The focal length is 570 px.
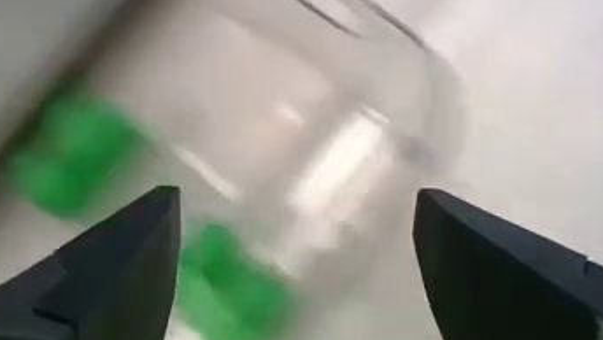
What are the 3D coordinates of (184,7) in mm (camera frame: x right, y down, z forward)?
(-68, -94, 317)

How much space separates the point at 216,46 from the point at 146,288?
244 mm

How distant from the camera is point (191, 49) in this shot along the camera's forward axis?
0.31 metres

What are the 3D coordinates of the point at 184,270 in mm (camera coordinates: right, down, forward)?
(-55, 47, 266)

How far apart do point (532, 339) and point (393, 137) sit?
0.716ft

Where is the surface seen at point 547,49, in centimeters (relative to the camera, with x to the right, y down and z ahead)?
(11.7, -5.8, 28.4)

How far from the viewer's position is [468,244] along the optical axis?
0.09 metres

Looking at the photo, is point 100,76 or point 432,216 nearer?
point 432,216

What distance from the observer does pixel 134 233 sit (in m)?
0.08

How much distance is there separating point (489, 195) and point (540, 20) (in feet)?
0.29

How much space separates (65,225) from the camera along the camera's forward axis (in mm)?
312

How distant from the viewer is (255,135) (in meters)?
0.30

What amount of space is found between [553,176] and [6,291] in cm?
26.0

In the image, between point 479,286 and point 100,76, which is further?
point 100,76

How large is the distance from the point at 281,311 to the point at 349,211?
0.06 meters

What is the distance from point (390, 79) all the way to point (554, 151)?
8.3 cm

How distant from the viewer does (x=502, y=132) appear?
0.928 ft

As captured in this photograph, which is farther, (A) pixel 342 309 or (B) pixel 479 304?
(A) pixel 342 309

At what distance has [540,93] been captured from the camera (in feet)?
0.93

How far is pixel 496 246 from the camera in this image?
84mm

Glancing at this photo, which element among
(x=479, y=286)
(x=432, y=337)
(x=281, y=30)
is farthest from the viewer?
(x=281, y=30)

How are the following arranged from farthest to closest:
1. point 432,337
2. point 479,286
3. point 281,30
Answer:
1. point 281,30
2. point 432,337
3. point 479,286

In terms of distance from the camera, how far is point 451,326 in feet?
0.32
